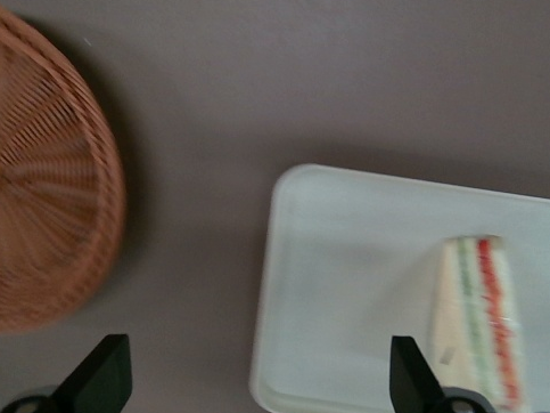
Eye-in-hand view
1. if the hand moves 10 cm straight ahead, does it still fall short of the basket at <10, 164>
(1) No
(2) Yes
2
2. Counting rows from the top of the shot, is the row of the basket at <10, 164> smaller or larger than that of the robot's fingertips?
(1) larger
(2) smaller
2
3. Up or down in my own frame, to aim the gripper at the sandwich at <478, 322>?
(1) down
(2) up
1
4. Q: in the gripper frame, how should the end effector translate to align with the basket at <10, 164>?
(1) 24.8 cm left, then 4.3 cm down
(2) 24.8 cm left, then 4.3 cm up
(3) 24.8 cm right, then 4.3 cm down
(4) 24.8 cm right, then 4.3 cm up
2
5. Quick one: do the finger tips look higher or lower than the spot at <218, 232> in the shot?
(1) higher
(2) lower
2
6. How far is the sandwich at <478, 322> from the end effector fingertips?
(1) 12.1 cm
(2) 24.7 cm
2
